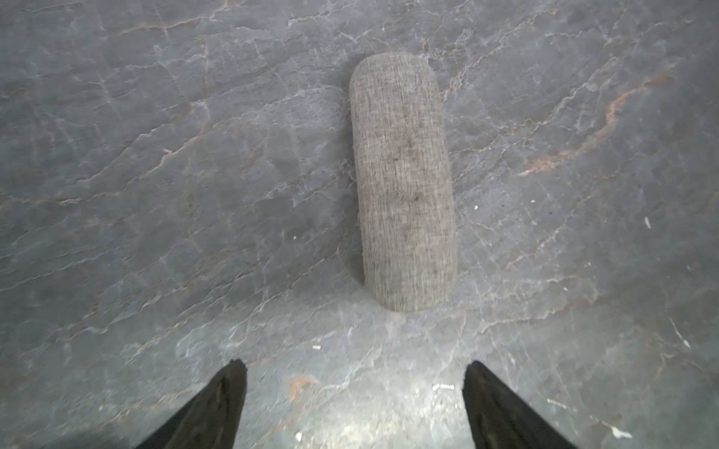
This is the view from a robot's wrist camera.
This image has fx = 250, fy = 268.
1. I need to know: is the surface at (x=634, y=354) over 0.4 m from the camera? (yes/no)
no
2. For the log: distance between the surface at (x=62, y=122) and the surface at (x=616, y=332) in m?
0.429
3. I want to know how far the surface at (x=263, y=35) is from the surface at (x=472, y=241). Answer in m.
0.220
